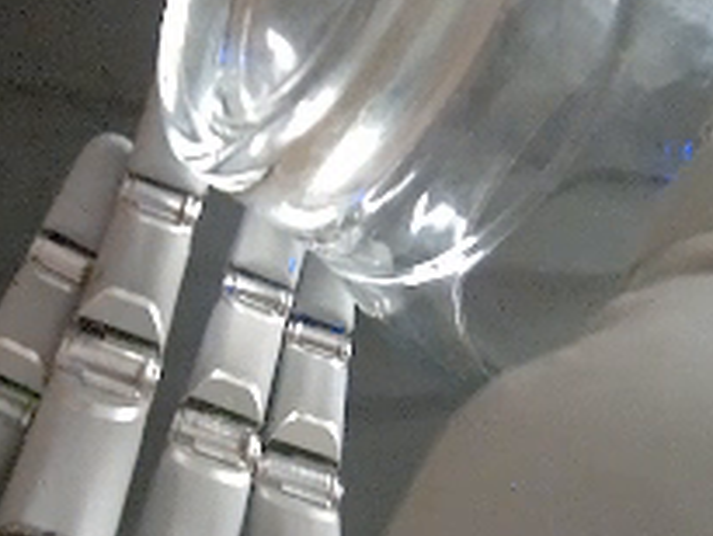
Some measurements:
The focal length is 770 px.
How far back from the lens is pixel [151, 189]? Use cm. 13.4 cm
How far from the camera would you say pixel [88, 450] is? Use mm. 104 mm
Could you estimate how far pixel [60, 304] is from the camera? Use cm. 12.2 cm
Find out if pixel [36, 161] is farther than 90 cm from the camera no
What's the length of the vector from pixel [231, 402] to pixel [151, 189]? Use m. 0.038 m
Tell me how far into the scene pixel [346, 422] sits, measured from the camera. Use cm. 56.0 cm
